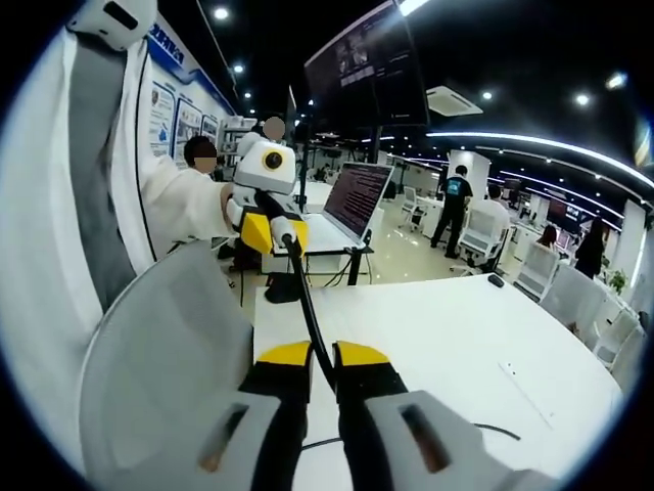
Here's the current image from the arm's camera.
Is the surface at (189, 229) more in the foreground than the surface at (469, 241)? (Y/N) Y
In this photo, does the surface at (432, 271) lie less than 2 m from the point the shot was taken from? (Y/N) N
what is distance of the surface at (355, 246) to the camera Depth: 0.61 m.
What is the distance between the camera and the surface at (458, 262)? Looks like 3.00 m.
